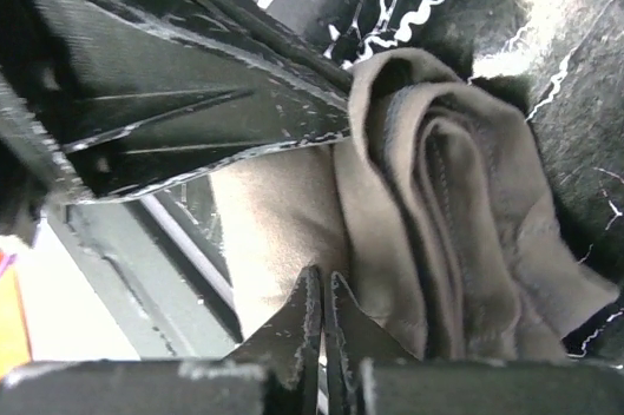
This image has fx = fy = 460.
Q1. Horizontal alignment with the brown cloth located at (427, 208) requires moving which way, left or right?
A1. right

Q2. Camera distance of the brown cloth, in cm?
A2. 12.3

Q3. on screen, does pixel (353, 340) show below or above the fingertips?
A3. below

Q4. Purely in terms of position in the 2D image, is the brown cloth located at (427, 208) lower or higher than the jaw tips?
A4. higher

